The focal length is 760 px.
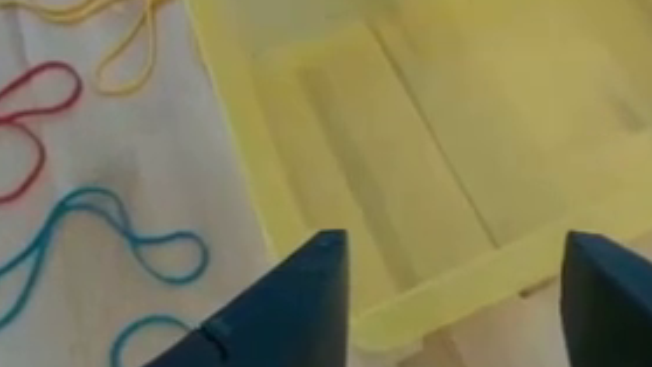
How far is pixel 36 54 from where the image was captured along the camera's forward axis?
0.429m

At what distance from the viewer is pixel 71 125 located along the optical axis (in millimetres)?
400

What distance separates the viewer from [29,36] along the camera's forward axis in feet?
1.434

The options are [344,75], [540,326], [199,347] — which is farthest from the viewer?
[344,75]

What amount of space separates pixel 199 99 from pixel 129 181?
0.174 feet

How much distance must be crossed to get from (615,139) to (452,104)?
76 mm

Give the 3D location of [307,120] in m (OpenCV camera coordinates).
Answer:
(-0.008, -0.031, 0.368)

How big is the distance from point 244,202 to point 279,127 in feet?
0.135

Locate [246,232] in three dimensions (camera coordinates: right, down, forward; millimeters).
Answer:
(-35, 21, 347)

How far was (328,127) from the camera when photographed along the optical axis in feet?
1.190

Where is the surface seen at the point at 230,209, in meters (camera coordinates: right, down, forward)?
(-0.043, 0.011, 0.355)

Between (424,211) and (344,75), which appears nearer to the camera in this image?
(424,211)

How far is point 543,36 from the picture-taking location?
35.7 centimetres

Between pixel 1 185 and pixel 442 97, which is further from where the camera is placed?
pixel 1 185

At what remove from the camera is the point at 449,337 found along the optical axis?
304 millimetres

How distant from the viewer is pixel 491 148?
336 mm

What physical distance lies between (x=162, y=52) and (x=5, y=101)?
0.088 m

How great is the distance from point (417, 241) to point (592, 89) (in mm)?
107

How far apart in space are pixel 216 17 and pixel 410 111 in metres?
0.099

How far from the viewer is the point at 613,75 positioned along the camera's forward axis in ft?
1.107

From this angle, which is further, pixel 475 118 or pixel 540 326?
pixel 475 118

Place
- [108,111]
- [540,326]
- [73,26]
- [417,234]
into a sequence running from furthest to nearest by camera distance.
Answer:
[73,26] > [108,111] > [417,234] > [540,326]

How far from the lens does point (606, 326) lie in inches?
3.44
